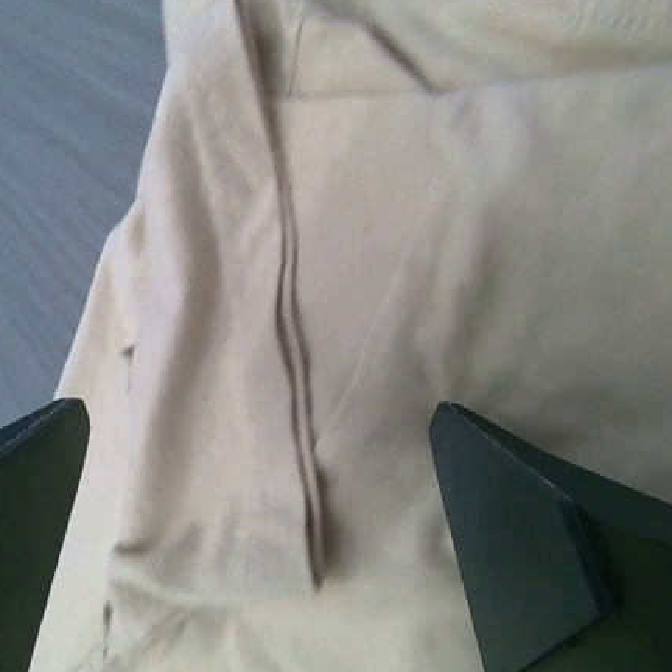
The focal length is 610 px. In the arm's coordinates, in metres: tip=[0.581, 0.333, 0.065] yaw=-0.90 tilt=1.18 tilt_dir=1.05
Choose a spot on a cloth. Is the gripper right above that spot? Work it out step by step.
Cloth: at (479, 198)
Spot straight below the gripper: (340, 415)
Error right in the image ≈ 0.046 m
Error up in the image ≈ 0.053 m
Image right, in the arm's axes = (cos(yaw), sin(yaw)) = (cos(-0.90), sin(-0.90)) = (0.622, -0.783)
Image up, in the arm's axes = (-sin(yaw), cos(yaw)) = (0.783, 0.622)
Move = error right · image right + error up · image up = 0.046 · (0.622, -0.783) + 0.053 · (0.783, 0.622) = (0.070, -0.003) m
New position = tip + move = (0.581, 0.333) + (0.070, -0.003) = (0.651, 0.330) m
Length of the move = √(0.070² + (-0.003)²) = 0.070 m
Lined up (within 0.02 m)? 0.070 ≥ 0.02, so no
